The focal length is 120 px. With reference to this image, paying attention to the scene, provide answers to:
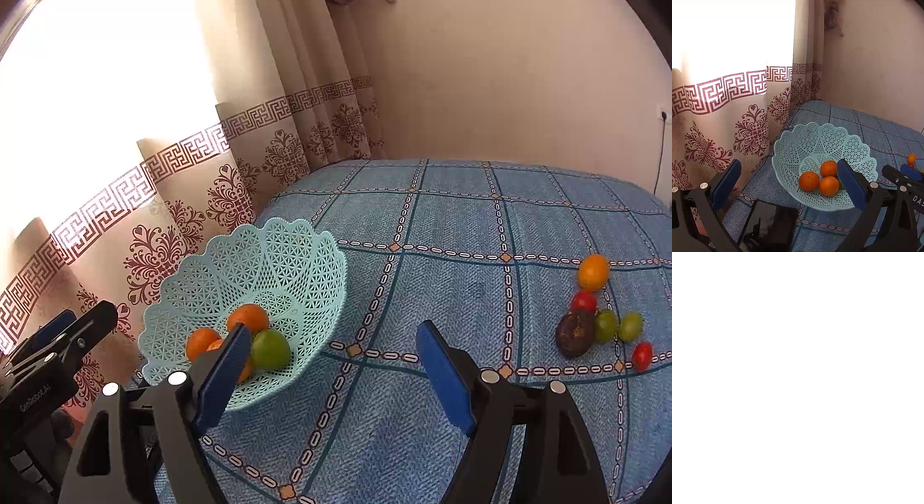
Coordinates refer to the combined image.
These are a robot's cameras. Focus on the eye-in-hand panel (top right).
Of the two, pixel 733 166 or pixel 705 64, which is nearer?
pixel 733 166

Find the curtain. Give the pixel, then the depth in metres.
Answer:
(717, 81), 0.143 metres

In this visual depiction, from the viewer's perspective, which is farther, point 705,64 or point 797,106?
point 797,106

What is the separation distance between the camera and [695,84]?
0.113 meters

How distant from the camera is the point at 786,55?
1.053ft

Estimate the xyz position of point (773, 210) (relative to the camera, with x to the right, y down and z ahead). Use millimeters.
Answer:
(-37, 140, 158)

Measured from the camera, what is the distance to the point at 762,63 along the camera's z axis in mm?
212

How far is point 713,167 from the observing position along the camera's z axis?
22.3 cm

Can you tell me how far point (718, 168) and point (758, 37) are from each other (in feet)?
0.943

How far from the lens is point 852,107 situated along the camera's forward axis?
113.9 centimetres

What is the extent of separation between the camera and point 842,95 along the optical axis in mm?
1119

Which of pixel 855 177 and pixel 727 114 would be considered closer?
pixel 855 177

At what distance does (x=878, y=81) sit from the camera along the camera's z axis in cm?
91.9

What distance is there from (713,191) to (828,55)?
1203 mm

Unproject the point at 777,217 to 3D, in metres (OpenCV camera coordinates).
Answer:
(-0.029, 0.148, 0.148)

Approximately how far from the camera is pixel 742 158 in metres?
0.255

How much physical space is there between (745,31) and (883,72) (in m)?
1.215

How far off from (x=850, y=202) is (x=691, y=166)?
33.1 centimetres
